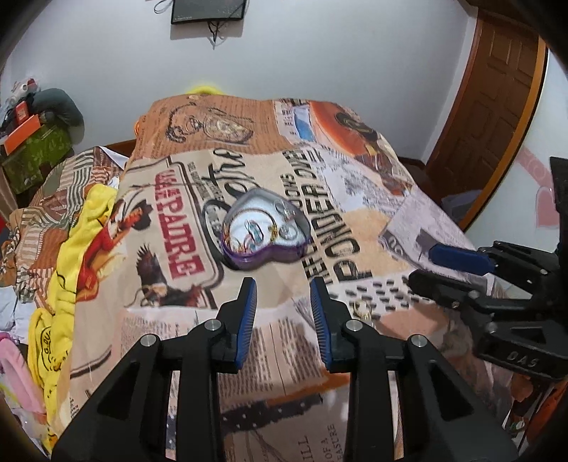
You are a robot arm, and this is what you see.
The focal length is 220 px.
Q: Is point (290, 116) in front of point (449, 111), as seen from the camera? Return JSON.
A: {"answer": true}
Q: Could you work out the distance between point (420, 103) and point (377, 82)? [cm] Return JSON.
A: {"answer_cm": 53.8}
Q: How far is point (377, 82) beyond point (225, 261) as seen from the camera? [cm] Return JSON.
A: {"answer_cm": 99.9}
